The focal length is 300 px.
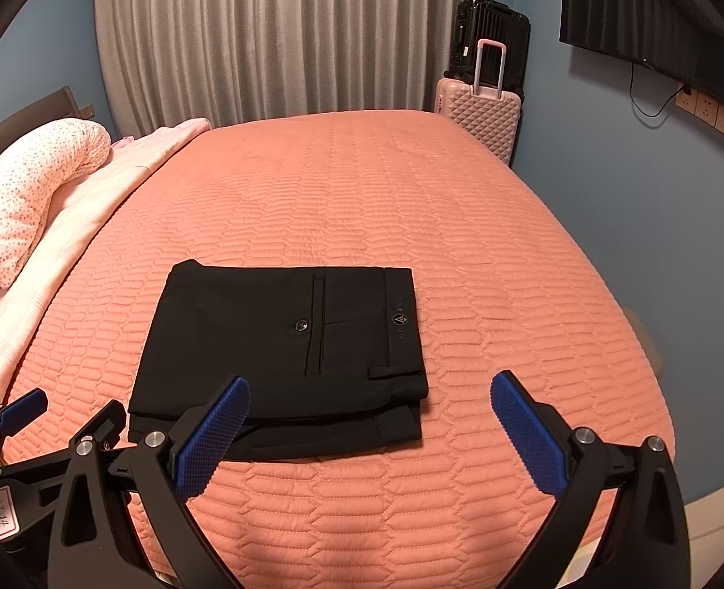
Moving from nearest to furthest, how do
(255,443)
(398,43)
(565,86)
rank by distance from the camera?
(255,443) < (565,86) < (398,43)

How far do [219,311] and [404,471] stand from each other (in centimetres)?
28.2

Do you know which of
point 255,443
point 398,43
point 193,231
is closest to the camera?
point 255,443

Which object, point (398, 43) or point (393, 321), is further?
point (398, 43)

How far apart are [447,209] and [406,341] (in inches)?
14.00

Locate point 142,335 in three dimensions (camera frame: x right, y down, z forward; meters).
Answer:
(-0.323, 0.062, 0.347)

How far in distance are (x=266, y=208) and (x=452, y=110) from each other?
1188 mm

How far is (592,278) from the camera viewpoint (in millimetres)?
428

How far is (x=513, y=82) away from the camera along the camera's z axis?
3.656 ft

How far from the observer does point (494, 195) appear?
61.3 cm

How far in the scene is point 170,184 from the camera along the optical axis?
69.4 centimetres

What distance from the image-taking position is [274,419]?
0.252 meters

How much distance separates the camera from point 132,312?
37.6 cm

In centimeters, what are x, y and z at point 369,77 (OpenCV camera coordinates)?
(4.0, -125.6, 139.0)

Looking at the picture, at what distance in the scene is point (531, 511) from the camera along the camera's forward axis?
198mm

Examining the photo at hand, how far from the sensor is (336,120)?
104.1 centimetres

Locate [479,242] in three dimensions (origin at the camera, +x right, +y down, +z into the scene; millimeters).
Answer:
(205, -89, 485)

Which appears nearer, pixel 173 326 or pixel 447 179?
pixel 173 326

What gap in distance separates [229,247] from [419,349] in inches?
14.50

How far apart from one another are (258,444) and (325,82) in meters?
1.769

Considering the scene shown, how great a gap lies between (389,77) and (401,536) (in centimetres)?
188.0

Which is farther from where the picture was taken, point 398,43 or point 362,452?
point 398,43

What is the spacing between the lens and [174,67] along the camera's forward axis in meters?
1.147
